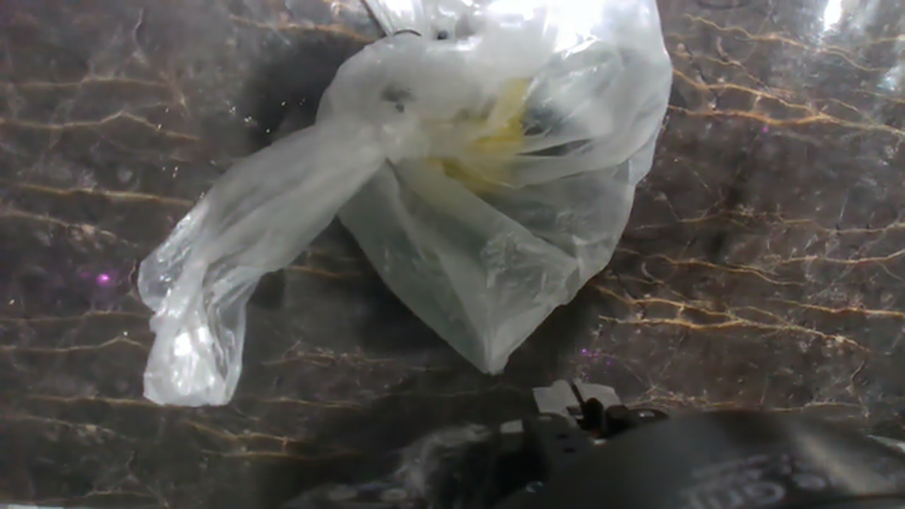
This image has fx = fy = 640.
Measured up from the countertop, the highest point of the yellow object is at 3.7 in.
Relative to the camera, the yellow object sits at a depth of 12.5 in.
